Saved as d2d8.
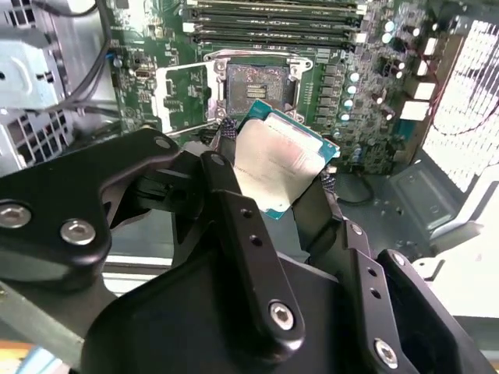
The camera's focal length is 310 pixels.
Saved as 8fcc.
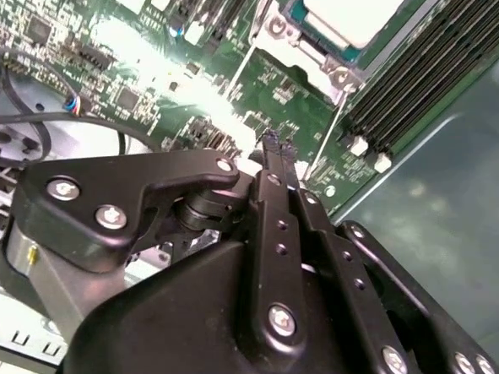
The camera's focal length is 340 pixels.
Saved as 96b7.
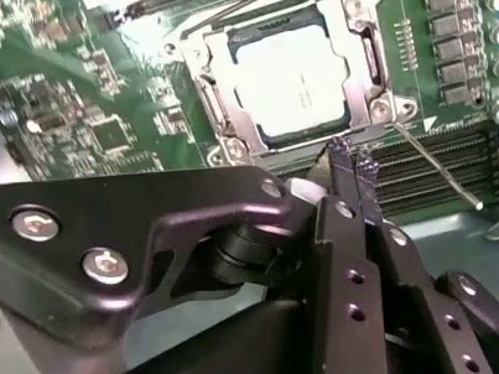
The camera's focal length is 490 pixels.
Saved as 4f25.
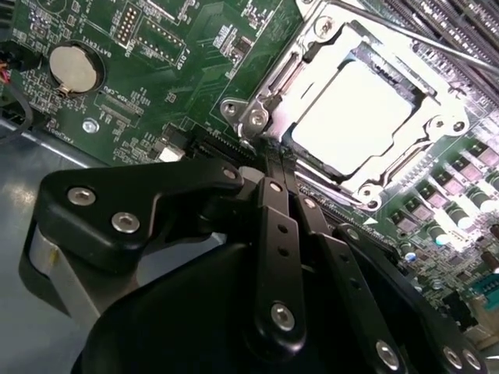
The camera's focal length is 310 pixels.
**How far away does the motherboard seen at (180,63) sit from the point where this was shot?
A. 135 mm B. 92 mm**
A. 135 mm

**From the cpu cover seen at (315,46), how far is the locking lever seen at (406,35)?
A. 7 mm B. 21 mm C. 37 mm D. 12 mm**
C. 37 mm

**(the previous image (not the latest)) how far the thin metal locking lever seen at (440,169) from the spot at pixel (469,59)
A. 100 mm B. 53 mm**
B. 53 mm

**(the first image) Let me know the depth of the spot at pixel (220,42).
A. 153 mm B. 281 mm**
B. 281 mm

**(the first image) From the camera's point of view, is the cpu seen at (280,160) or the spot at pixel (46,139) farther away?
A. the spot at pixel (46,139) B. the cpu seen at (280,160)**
A. the spot at pixel (46,139)

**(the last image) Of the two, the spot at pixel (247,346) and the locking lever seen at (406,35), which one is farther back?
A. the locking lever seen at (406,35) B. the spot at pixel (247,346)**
A. the locking lever seen at (406,35)

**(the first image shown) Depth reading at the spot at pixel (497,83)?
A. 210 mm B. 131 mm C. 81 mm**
A. 210 mm

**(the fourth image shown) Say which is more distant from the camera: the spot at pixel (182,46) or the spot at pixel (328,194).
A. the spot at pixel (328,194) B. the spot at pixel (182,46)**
A. the spot at pixel (328,194)

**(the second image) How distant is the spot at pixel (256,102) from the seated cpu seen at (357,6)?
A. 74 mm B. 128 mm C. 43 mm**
A. 74 mm

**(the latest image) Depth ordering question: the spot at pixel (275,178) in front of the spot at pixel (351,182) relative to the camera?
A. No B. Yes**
B. Yes

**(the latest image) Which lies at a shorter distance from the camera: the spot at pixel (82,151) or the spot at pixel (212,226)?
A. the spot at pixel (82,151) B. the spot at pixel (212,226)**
B. the spot at pixel (212,226)

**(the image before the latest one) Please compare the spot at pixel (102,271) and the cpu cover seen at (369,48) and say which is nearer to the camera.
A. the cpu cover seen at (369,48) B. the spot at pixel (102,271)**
B. the spot at pixel (102,271)

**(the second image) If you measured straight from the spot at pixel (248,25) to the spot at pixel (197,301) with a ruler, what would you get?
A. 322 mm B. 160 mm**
B. 160 mm

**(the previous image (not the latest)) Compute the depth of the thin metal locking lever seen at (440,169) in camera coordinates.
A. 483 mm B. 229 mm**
B. 229 mm

